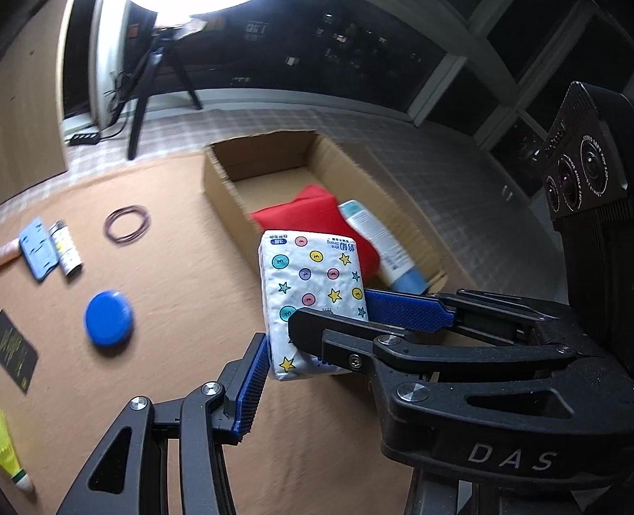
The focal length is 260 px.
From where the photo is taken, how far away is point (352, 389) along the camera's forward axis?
21.5 centimetres

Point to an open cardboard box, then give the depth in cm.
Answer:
(221, 188), 22.7 cm

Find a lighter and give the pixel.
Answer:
(66, 248)

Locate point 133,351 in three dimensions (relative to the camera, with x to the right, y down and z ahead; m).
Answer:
(-0.154, 0.076, 0.164)

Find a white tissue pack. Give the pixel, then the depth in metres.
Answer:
(313, 296), 0.121 metres

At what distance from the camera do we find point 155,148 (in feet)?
0.982

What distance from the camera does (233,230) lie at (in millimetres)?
245

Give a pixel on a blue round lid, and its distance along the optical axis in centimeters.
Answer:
[109,323], 15.5 centimeters

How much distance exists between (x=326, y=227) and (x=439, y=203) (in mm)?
363

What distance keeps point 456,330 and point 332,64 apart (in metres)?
0.634

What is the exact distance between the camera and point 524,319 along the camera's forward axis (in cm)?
8.2

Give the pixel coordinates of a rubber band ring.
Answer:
[126,228]

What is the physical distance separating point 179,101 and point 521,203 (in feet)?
4.600

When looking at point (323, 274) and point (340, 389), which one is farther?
point (340, 389)

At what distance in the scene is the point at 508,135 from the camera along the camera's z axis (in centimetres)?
101.3

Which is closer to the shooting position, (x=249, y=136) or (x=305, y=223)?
(x=305, y=223)

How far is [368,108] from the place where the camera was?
0.649m

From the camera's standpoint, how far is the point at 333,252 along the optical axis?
13.5cm

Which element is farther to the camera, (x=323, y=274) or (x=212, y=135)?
(x=212, y=135)

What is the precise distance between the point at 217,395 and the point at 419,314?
10.2 centimetres

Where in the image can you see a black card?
(12,352)

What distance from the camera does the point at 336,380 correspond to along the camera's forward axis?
215mm

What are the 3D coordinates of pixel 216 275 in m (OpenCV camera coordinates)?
(-0.096, 0.017, 0.231)
